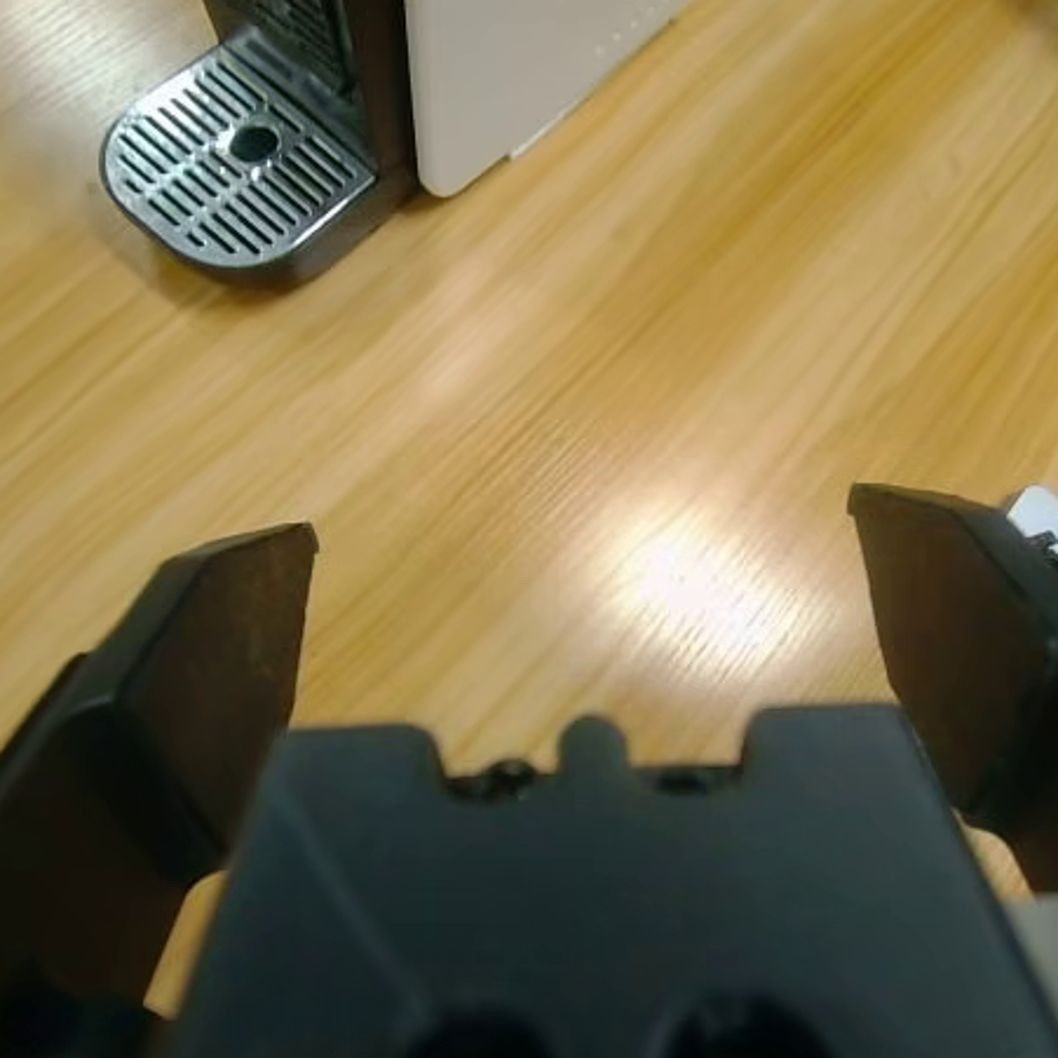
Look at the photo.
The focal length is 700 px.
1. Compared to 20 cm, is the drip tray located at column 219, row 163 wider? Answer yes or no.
no
